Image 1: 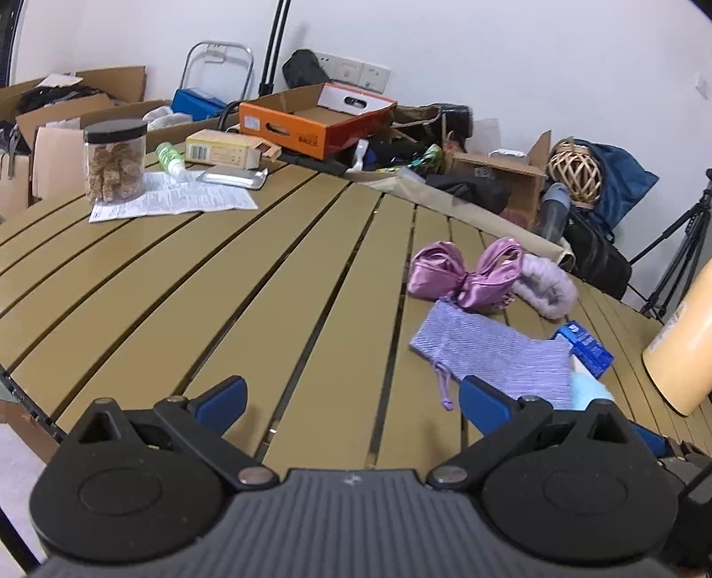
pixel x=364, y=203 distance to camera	48.5 centimeters
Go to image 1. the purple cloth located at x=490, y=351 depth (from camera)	26.3 centimeters
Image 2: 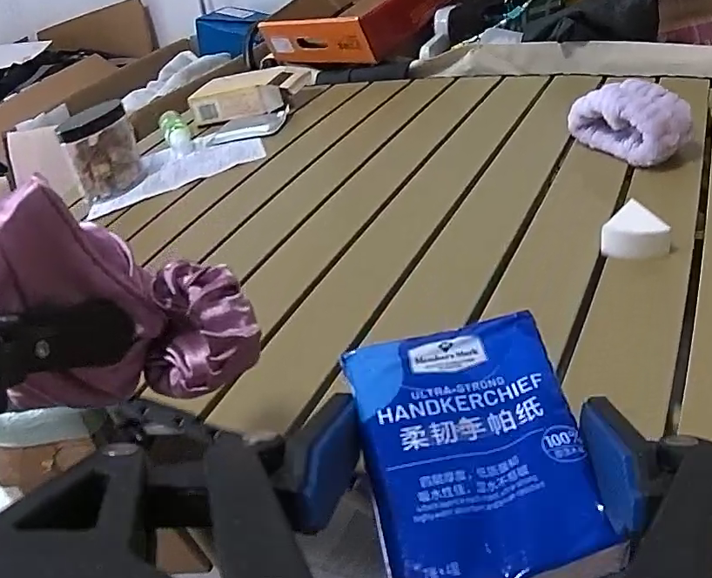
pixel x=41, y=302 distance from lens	18.9 centimeters
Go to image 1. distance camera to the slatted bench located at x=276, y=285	27.6 centimeters
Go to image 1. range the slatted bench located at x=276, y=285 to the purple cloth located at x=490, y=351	19.0 centimeters
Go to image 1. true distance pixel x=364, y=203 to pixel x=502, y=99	76.7 centimeters
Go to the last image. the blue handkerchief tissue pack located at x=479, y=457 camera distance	12.7 centimeters
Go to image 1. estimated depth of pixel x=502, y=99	85.1 centimeters
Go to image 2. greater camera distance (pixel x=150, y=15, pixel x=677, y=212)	Pixel x=150, y=15
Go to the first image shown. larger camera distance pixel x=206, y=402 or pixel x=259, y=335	Pixel x=259, y=335
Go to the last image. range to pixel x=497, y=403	13.6 centimeters
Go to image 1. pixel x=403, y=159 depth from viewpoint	63.8 centimeters
